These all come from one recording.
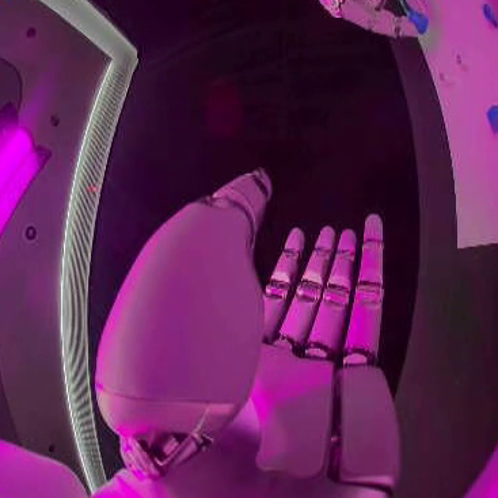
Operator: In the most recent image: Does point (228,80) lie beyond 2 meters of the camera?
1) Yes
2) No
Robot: 2
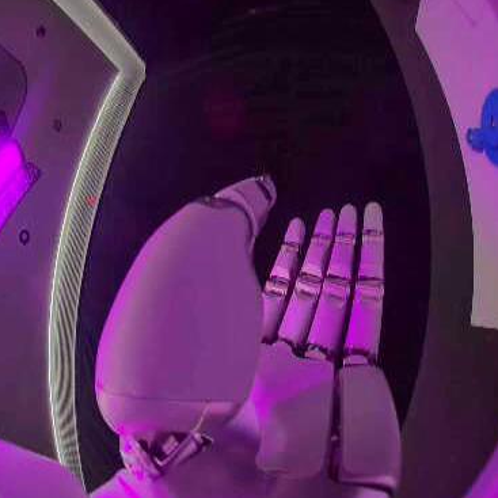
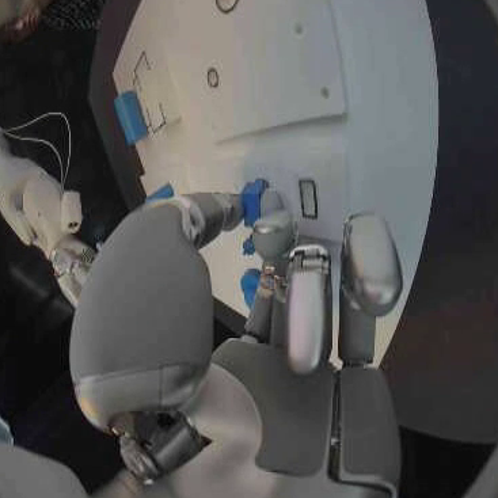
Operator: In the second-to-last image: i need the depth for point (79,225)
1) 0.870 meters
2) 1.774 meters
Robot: 1
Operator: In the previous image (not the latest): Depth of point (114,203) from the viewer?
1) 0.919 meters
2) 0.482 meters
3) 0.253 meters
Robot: 1
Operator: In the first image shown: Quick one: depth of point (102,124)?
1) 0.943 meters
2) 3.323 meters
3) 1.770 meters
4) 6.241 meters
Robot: 1
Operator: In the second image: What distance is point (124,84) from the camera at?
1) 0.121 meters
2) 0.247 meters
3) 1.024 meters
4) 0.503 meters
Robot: 3
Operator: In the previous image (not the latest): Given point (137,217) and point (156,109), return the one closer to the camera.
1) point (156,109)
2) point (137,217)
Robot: 2
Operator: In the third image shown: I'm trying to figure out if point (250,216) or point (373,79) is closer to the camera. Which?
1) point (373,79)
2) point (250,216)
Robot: 1
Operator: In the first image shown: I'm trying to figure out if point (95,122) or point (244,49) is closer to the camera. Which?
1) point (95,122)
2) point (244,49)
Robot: 2
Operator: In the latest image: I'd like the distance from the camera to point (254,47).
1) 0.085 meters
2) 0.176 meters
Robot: 1
